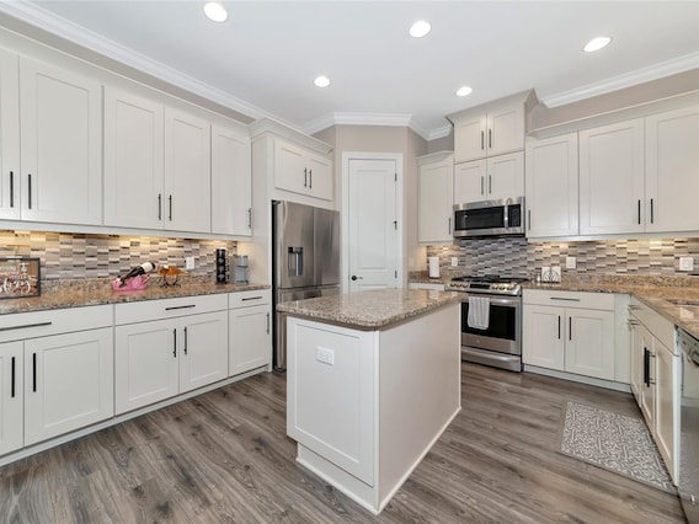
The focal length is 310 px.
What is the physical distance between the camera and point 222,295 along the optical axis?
2734mm

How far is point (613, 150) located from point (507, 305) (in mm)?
1767

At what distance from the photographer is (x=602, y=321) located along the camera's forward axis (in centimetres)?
289

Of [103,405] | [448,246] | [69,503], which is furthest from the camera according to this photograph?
[448,246]

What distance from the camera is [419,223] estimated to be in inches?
168

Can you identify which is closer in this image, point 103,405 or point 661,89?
point 103,405

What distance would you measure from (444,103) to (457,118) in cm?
33

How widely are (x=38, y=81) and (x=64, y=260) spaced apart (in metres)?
1.27

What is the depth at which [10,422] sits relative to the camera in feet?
5.37

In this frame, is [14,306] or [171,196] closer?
[14,306]

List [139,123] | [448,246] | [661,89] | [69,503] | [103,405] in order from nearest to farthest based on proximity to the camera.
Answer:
[69,503], [103,405], [139,123], [661,89], [448,246]

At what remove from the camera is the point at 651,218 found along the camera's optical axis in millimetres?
2919

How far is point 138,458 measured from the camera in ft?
5.82

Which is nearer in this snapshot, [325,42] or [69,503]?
[69,503]

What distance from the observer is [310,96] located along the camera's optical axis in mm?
3344

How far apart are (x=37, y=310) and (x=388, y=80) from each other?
11.1 feet

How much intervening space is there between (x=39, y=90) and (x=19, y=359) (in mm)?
1753

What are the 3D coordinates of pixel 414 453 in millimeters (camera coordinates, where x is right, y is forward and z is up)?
(364, 1777, -1097)

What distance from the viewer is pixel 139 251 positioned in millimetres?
2768

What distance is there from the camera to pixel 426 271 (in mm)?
4426

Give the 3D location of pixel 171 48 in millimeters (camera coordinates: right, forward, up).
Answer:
(-1481, 2461, 1771)

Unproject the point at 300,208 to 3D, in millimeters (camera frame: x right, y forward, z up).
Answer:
(-546, 3348, 590)

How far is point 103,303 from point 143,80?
2059 mm
